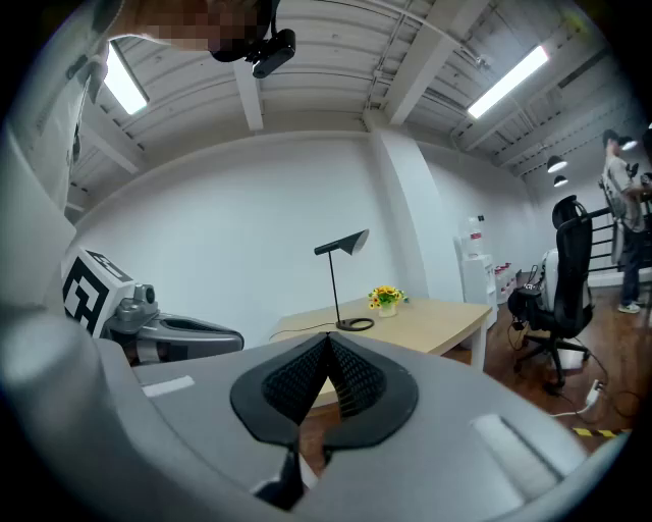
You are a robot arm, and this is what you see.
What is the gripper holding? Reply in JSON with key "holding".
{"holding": null}
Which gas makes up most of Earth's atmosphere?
Nitrogen gas
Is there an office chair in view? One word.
Yes
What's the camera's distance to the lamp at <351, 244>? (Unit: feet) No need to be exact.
2 feet
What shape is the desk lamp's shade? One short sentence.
The desk lamp's shade is cone-shaped.
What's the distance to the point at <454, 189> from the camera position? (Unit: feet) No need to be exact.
6 feet
